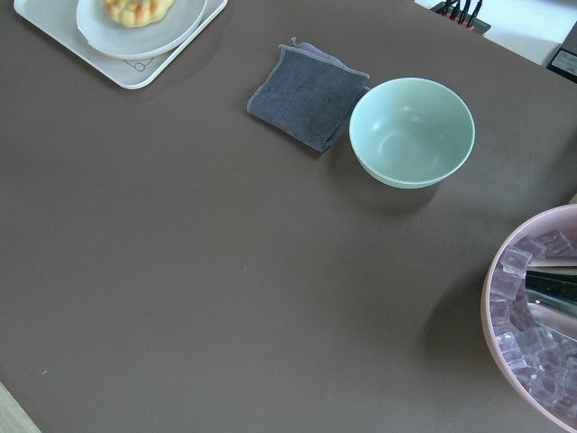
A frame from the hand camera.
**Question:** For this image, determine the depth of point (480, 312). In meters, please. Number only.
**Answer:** 0.439

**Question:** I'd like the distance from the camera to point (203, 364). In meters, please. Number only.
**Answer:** 0.451

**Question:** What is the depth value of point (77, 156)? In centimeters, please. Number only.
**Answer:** 55.9

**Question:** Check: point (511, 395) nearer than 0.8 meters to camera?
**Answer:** Yes.

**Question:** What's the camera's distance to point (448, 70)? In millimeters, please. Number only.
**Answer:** 543

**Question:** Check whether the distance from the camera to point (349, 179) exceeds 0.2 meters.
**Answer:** Yes.

